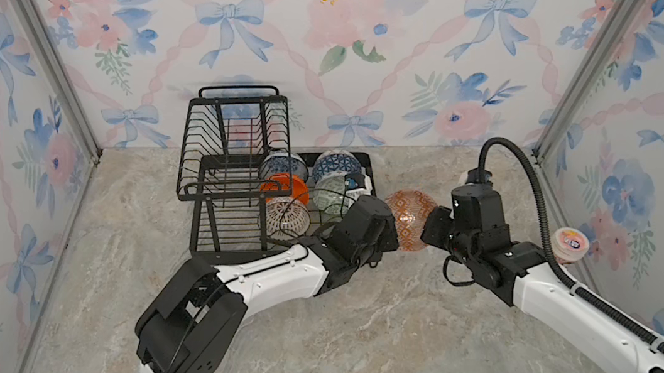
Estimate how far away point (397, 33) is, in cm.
100.7
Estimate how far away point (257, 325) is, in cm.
93.1
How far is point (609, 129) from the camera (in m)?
1.02
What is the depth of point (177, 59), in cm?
105.7
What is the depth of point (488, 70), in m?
1.08
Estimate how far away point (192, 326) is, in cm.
54.0
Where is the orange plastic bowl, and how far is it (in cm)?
(279, 186), 80.8 cm
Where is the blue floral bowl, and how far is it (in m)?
(280, 162), 1.120 m
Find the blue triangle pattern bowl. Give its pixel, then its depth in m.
(335, 160), 1.126 m
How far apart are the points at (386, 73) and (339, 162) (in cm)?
23.3
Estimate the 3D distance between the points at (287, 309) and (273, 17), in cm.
60.5
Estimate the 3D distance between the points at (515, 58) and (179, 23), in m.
0.74
